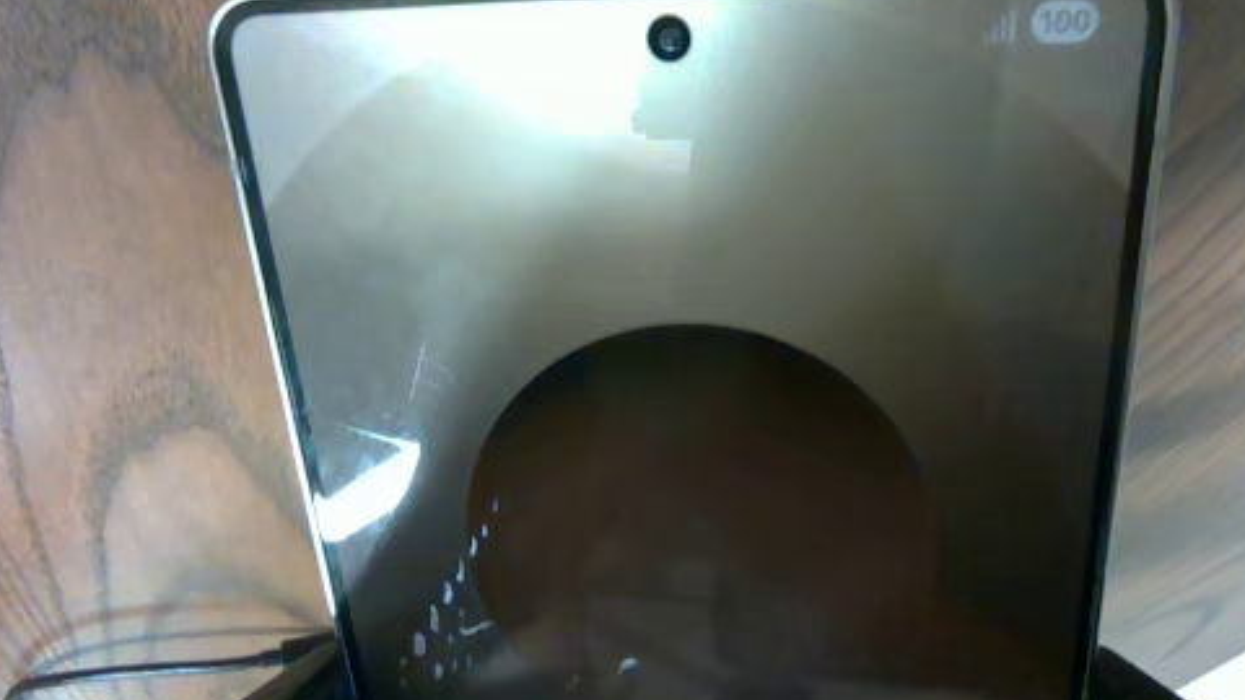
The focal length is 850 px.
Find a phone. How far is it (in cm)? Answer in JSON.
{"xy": [696, 224], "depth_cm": 7.5}
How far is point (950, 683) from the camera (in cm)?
8.9
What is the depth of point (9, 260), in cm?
18.1
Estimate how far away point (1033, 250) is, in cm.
7.6
